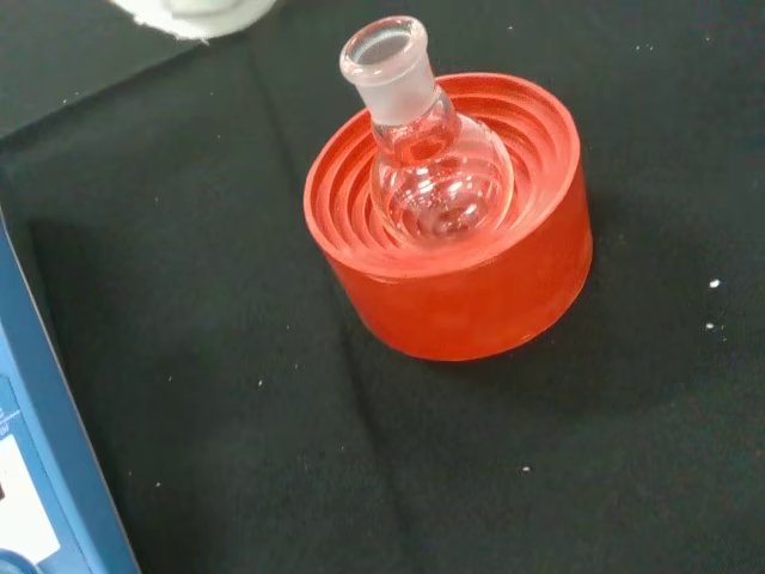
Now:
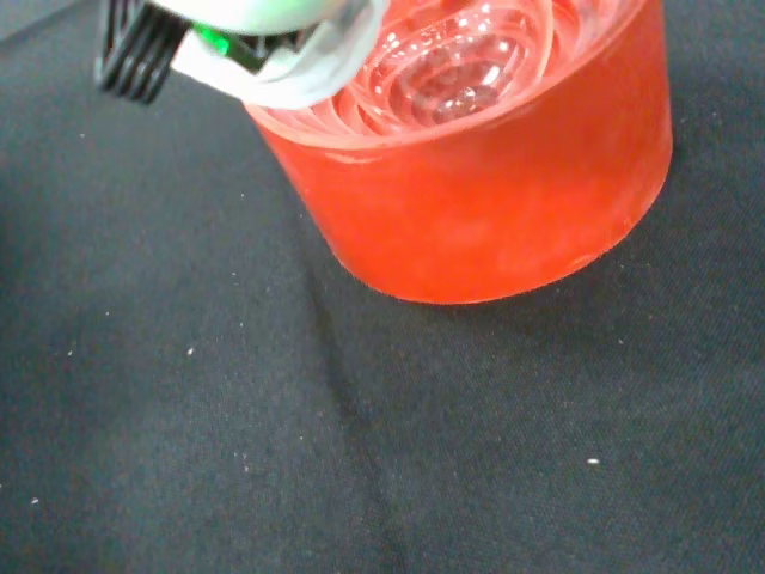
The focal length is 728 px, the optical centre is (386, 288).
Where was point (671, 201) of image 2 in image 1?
[587, 298]
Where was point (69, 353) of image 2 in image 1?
[169, 379]
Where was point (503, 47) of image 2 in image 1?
[479, 194]
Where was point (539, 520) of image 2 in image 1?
[492, 505]
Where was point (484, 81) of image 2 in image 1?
[466, 211]
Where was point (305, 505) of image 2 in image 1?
[346, 491]
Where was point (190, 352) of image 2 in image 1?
[260, 383]
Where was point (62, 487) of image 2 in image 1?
[177, 475]
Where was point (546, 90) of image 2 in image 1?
[503, 251]
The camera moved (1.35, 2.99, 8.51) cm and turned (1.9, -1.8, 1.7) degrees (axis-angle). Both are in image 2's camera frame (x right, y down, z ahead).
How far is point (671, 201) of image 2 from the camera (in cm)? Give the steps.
Match in image 1: (587, 298)
Lens distortion: small
Corrected for the turn = (587, 298) rotated by (-1.9, 1.8, -1.7) degrees = (613, 316)
Parallax in y = 316 - 201 = 115 px
Pixels from centre = 316 - 288 = 28 px
Depth = (focal length * move down - pixels from centre * move ahead) / parallax = (728 * 2.99 - 28 * 8.51) / 115 = (2176.72 - 238.28) / 115 = 1938.44 / 115 = 16.9 cm
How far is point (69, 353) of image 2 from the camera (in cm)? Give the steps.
Match in image 1: (169, 379)
Lens distortion: small
Corrected for the turn = (169, 379) rotated by (-1.9, 1.8, -1.7) degrees = (196, 409)
Parallax in x = 196 - 69 = 127 px
Pixels from centre = 196 - 386 = -190 px
Depth = (focal length * move right - pixels from centre * move ahead) / parallax = (728 * 1.35 - (-190) * 8.51) / 127 = (982.8 - (-1616.9)) / 127 = 2599.7 / 127 = 20.5 cm
